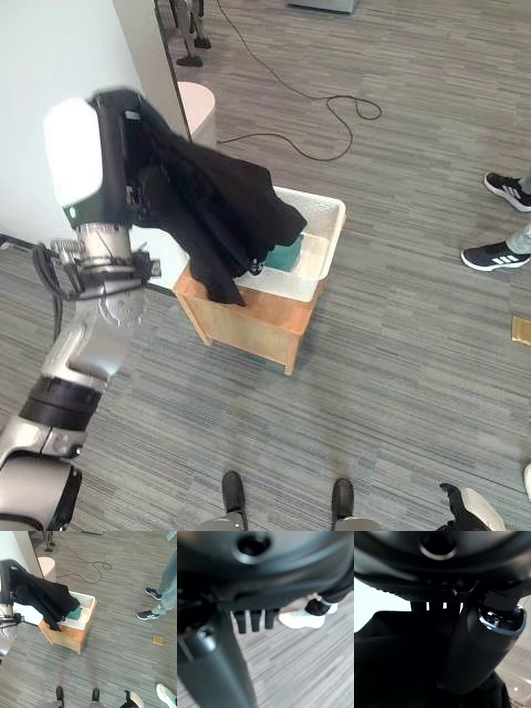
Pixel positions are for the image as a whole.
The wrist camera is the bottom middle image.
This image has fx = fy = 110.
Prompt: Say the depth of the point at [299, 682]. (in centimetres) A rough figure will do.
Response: It's about 56 centimetres away.

